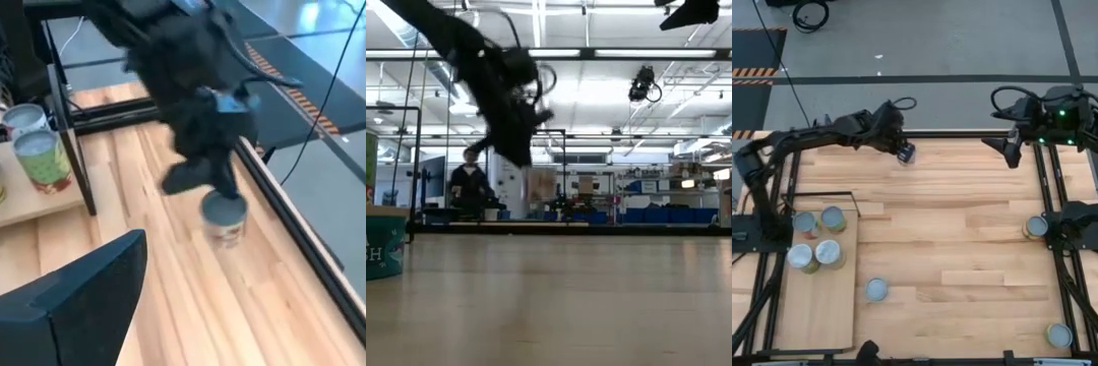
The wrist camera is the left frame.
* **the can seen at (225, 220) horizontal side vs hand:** Left
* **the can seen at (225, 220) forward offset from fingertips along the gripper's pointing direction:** 0.292 meters
